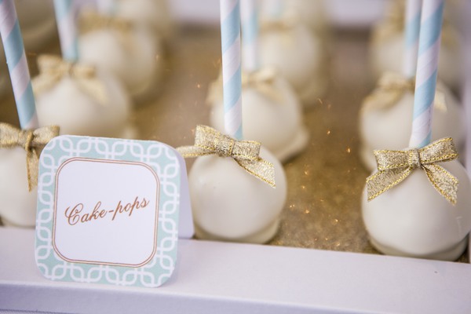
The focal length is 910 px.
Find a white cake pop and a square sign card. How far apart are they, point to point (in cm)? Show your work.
White cake pop: at (235, 198), depth ≈ 34.9 cm
Square sign card: at (111, 211), depth ≈ 33.5 cm
Offset across the image ≈ 4.6 cm
Depth offset = 34.9 - 33.5 = 1.4 cm
Straight-line distance = √(offset across the image² + depth offset²) = √(4.6² + 1.4²) = 4.8 cm
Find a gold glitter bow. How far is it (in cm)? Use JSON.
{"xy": [230, 150], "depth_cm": 34.7}
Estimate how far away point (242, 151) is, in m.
0.347
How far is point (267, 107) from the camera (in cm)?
41.1
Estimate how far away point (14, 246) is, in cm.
35.6
